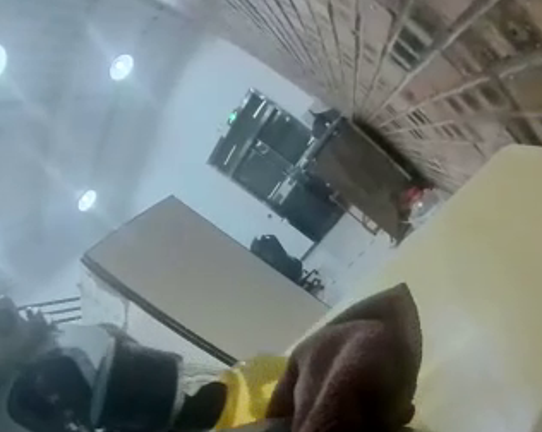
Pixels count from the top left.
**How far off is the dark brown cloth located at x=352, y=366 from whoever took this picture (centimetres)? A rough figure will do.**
8 cm.

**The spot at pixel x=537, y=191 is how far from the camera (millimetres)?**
180 mm.

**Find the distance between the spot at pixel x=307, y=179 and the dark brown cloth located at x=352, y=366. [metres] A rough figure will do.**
5.41 m.

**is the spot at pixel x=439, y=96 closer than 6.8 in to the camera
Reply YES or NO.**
NO.

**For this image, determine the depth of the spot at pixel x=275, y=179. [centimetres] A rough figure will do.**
561 cm.

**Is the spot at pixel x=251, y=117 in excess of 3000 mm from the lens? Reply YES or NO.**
YES.

